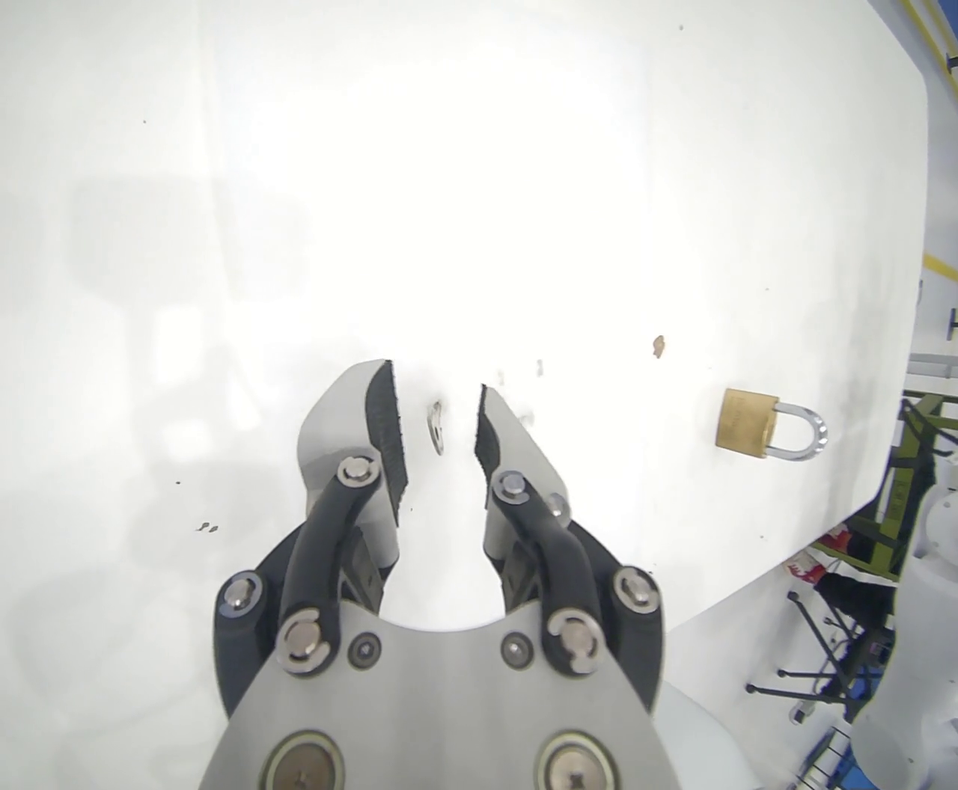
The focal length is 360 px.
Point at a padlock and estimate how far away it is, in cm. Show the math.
Position in the image: (746, 418)
Edges: (767, 455), (779, 400)
Span in the image = √((779 − 767)² + (455 − 400)²) = 56 px
Actual span ≈ 3.9 cm
Depth = focal length × actual span ÷ span in the image = 360 × 3.9 ÷ 56 = 25.1 cm
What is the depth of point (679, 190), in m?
0.21
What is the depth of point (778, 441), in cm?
31.4
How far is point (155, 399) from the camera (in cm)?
12.0
